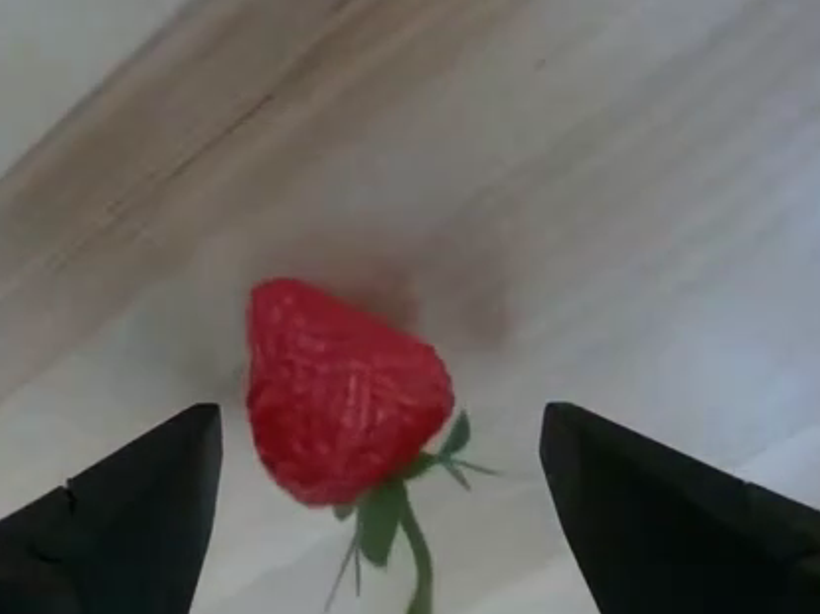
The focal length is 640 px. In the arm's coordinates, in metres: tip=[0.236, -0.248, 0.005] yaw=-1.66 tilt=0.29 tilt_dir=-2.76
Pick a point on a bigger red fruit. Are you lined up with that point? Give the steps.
Bigger red fruit: at (352, 399)
Going straight down, the gripper lands at: (375, 393)
Error right in the image ≈ -0.008 m
Error up in the image ≈ 0.020 m
Image right, in the arm's axes = (cos(yaw), sin(yaw)) = (cos(-1.66), sin(-1.66)) = (-0.089, -0.996)
Image up, in the arm's axes = (-sin(yaw), cos(yaw)) = (0.996, -0.089)
Move = error right · image right + error up · image up = -0.008 · (-0.089, -0.996) + 0.020 · (0.996, -0.089) = (0.021, 0.006) m
Goal = tip + move = (0.236, -0.248) + (0.021, 0.006) = (0.257, -0.242) m
Length of the move = √(0.021² + 0.006²) = 0.022 m
Lined up (within 0.02 m)? 0.022 ≥ 0.02, so no
